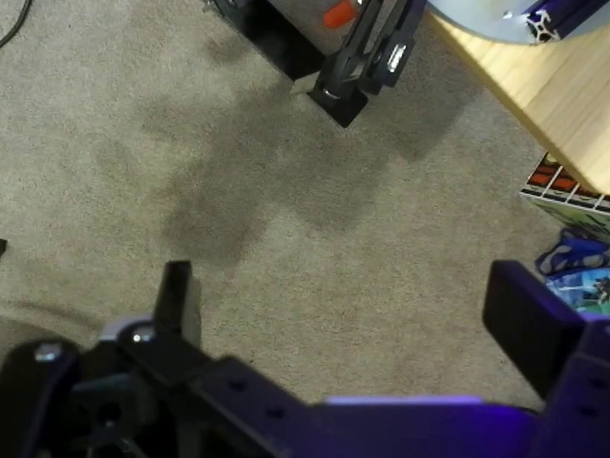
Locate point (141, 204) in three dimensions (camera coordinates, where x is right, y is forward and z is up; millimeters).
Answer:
(-356, 1146, 53)

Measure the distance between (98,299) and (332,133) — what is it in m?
0.64

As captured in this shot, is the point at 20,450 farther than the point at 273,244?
No

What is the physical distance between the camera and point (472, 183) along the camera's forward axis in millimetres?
1356

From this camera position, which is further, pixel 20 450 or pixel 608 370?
pixel 608 370

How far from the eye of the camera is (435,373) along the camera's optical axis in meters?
1.46

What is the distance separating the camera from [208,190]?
1.18m

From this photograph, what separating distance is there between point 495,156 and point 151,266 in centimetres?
85.0

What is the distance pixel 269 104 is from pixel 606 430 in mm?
1132

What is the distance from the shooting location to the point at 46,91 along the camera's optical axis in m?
1.04

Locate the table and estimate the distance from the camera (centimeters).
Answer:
(601,98), 45.3 centimeters

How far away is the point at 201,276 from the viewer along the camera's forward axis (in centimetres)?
122.4

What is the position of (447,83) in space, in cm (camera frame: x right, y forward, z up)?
(31.7, 127.5, 32.9)

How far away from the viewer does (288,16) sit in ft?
3.74

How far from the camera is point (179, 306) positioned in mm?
127

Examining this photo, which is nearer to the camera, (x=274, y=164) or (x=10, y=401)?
(x=10, y=401)

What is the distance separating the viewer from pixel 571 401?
93 millimetres

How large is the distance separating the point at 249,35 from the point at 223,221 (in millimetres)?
396
